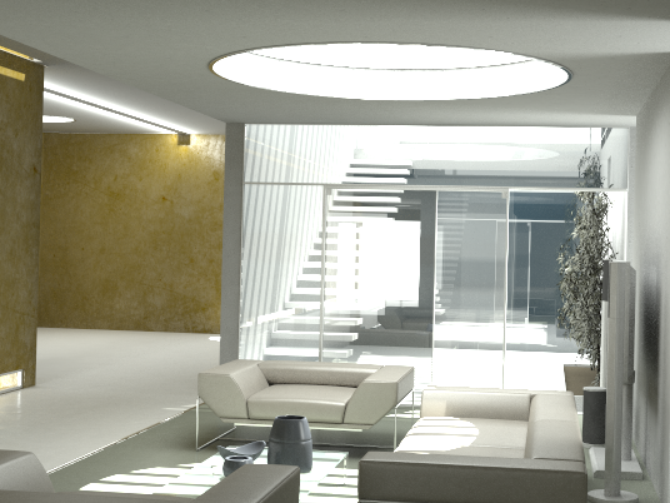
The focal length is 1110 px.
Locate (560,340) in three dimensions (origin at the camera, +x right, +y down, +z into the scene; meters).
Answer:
(3.36, 1.33, 16.36)

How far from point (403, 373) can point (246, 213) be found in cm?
322

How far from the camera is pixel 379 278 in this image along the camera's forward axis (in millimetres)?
10644

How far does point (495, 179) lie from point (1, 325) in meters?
4.96

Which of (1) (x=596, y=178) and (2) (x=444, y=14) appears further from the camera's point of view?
(1) (x=596, y=178)

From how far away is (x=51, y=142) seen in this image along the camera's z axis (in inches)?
747

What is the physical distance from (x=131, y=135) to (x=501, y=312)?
998 cm

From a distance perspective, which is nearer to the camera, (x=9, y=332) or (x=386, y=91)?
(x=386, y=91)

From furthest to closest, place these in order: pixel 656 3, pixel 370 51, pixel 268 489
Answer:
pixel 370 51
pixel 656 3
pixel 268 489

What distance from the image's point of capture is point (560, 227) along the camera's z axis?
16343mm

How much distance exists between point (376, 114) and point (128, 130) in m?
9.25

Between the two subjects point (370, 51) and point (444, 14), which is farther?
point (370, 51)

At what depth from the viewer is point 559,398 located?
23.1ft

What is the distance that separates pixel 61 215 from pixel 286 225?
357 inches

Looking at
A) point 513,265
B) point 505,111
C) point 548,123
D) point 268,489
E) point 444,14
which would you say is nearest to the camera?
point 268,489

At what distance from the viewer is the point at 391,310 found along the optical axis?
418 inches

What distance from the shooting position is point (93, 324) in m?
18.8

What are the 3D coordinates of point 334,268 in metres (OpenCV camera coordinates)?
(0.00, 0.16, 10.73)

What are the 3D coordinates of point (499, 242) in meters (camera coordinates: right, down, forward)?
(1.56, -0.09, 10.42)

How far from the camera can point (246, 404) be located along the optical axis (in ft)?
26.6

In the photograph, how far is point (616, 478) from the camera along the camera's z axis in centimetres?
673

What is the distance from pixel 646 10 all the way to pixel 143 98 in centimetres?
961

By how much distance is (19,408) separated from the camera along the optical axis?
10.0 metres
